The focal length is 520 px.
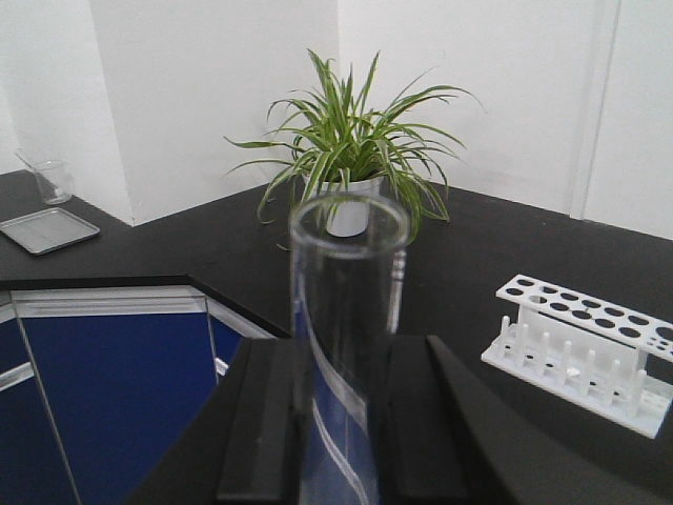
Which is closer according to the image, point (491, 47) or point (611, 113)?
point (611, 113)

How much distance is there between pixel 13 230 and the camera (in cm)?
116.0

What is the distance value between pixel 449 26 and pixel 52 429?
4.252ft

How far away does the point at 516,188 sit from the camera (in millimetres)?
1254

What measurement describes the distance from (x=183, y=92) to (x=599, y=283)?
938 mm

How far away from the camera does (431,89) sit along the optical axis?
1.08 m

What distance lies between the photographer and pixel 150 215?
3.938 feet

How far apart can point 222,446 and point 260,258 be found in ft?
3.11

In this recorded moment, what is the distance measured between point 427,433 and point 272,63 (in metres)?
1.35

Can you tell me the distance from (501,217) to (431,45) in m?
0.46

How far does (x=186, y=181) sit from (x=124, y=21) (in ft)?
1.20

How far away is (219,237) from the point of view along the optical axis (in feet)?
3.67

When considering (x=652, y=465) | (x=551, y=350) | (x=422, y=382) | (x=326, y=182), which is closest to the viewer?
(x=422, y=382)

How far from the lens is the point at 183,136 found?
1.21 m

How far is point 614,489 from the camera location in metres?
0.07

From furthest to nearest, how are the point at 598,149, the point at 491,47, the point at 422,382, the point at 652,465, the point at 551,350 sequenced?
1. the point at 491,47
2. the point at 598,149
3. the point at 551,350
4. the point at 652,465
5. the point at 422,382

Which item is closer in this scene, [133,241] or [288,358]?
[288,358]

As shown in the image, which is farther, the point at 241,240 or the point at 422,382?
the point at 241,240

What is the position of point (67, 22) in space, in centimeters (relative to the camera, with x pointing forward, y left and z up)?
(106.6, 54.9, 43.7)

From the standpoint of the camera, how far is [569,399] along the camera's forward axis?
647 mm

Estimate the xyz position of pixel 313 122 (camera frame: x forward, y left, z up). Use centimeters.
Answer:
(111.1, 4.9, 24.4)

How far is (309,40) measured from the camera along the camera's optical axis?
140.6 centimetres

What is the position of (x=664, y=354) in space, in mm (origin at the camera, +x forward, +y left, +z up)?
(589, -369, -133)
